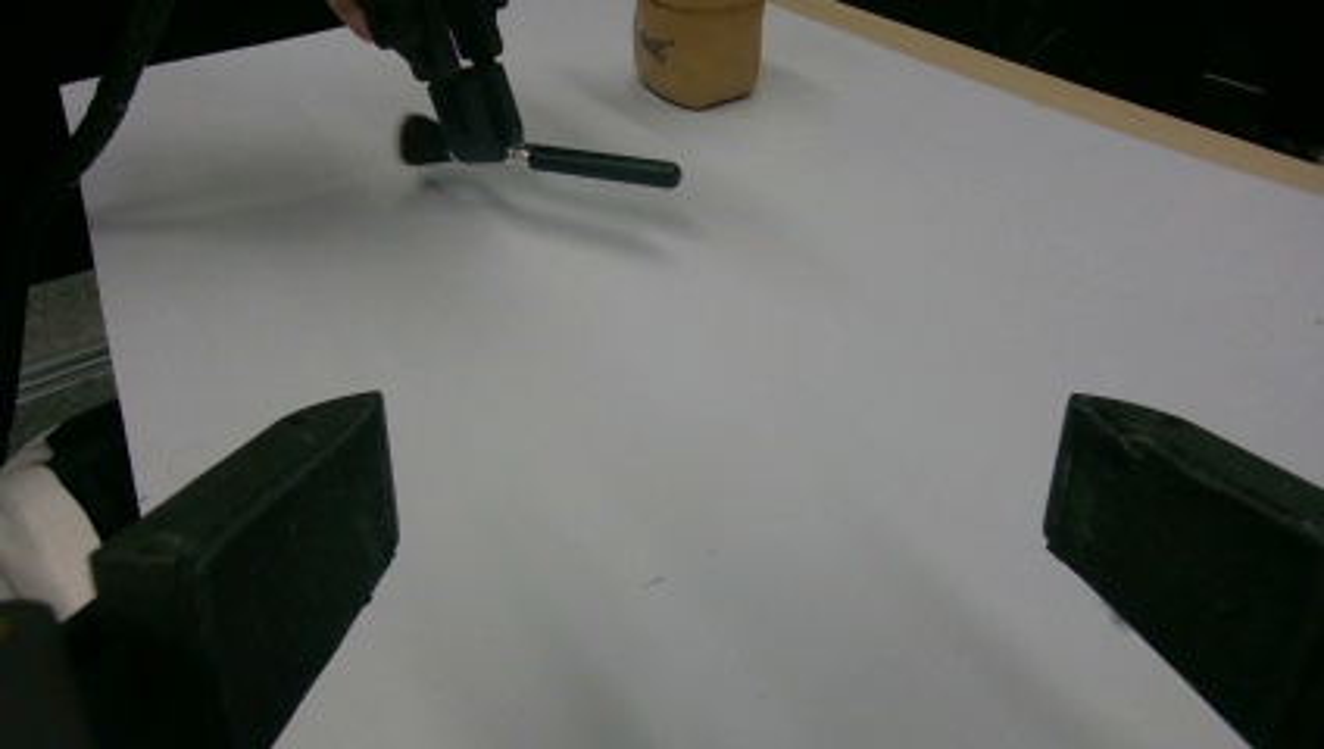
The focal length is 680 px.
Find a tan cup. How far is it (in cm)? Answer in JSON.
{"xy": [697, 35], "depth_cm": 38.3}
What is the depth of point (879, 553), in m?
0.200
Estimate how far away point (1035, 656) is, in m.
0.178
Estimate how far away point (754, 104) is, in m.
0.420
